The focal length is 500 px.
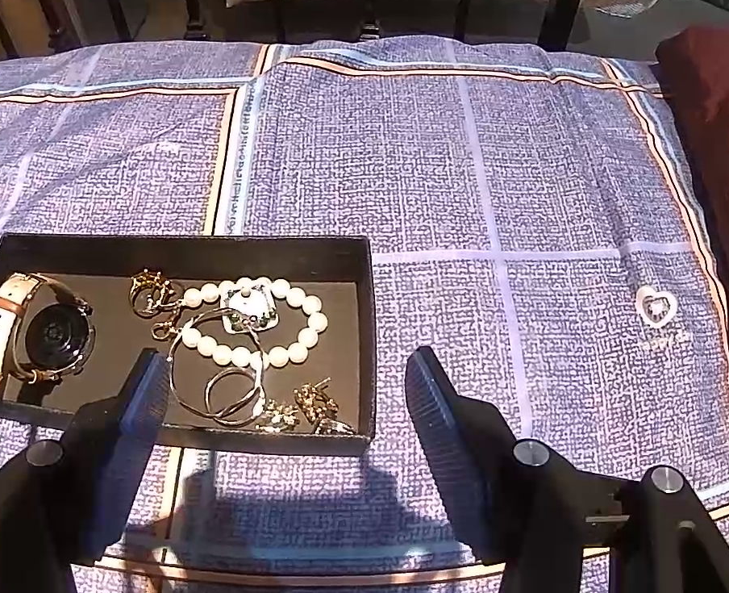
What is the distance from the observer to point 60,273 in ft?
0.825

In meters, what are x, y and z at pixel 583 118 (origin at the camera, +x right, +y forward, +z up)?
(0.166, 0.323, 0.123)

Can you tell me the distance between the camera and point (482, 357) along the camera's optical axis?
24.6 cm

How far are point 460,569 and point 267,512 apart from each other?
0.091 m

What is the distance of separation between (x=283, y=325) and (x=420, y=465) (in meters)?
0.098

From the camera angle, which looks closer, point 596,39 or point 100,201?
point 100,201

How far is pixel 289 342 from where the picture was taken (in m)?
0.248

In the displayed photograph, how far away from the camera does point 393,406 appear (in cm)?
23.6

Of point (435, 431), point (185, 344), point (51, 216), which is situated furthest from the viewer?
point (51, 216)

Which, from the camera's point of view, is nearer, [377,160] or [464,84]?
[377,160]

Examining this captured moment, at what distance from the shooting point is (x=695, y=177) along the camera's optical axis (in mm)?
301

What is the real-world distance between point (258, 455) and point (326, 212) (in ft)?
0.469

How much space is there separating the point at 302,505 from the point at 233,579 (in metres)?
0.047

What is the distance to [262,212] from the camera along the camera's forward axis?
28.4cm

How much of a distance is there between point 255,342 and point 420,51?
26.4 cm

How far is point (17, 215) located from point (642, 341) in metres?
0.393

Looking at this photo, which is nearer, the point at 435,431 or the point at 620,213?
the point at 435,431

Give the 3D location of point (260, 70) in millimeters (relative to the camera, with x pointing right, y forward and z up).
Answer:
(-76, 341, 170)

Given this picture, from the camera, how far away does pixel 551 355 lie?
250 millimetres

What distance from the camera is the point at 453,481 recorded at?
95 millimetres

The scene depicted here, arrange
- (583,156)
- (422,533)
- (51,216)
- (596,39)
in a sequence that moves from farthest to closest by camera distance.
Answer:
(596,39) → (583,156) → (51,216) → (422,533)

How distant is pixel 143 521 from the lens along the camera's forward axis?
7.83 inches

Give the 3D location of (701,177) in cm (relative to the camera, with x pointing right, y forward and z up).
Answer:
(25.0, 29.3, 7.3)
